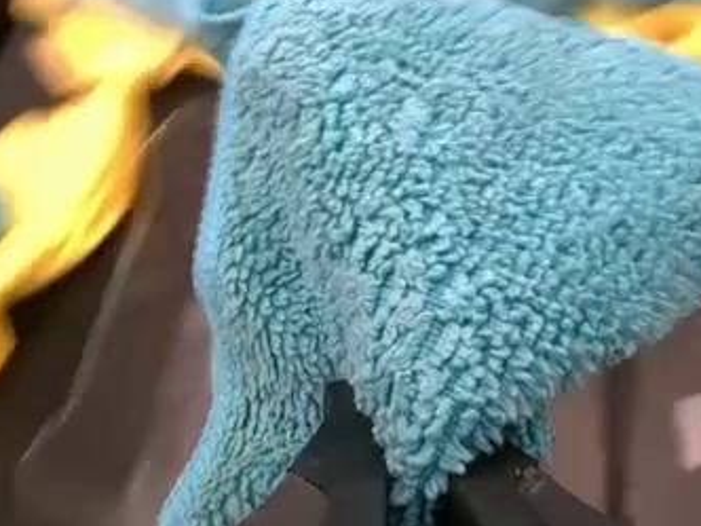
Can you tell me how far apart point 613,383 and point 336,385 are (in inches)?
14.44

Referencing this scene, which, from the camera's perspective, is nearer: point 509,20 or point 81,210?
point 509,20

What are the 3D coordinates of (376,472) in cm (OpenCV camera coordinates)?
(0.3, 2.3, 7.4)

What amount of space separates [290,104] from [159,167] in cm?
47.7

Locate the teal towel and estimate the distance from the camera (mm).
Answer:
[429,474], 76 mm

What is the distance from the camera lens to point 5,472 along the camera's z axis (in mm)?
445

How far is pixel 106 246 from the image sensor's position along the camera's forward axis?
52.6cm

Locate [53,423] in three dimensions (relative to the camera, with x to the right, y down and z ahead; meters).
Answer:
(-0.206, 0.111, 0.458)

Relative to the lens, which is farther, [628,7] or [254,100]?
[628,7]

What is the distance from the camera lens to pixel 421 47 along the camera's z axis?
0.109 metres

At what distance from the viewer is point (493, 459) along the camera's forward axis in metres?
0.077

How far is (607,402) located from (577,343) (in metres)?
0.363

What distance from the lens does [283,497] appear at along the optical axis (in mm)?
67

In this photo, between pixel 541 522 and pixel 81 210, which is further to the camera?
pixel 81 210

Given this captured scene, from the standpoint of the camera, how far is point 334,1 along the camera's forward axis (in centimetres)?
11.4

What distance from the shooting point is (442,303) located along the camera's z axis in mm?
90

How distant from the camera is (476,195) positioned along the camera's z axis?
0.097 metres

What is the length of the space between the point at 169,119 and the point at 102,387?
0.240 metres
